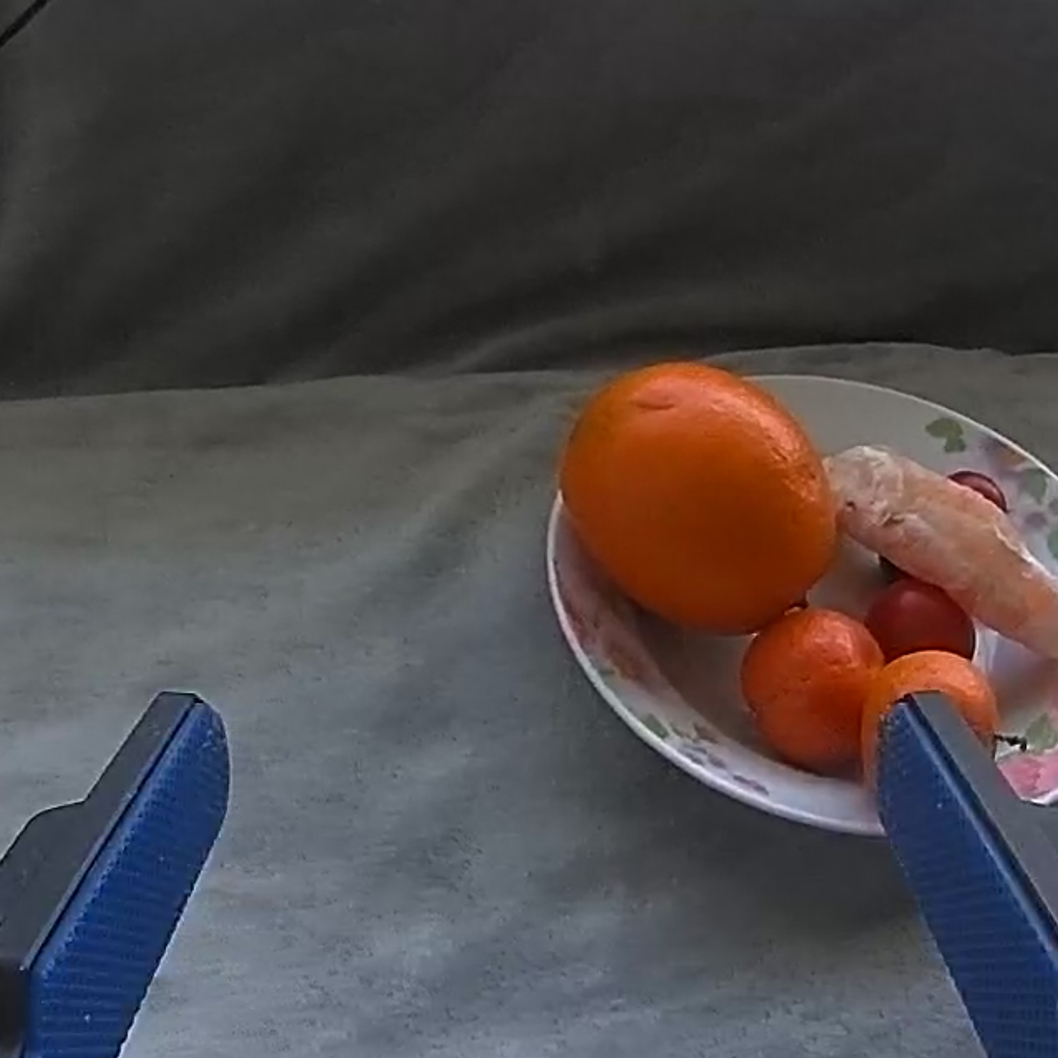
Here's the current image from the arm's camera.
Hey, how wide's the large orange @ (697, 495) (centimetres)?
It's about 6.2 cm across.

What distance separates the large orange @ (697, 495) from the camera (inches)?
Maybe 9.6 in.

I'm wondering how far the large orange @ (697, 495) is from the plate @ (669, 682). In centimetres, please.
Roughly 5.2 cm in a straight line.

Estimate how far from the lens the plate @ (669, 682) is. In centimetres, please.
The plate @ (669, 682) sits about 25.8 cm away.

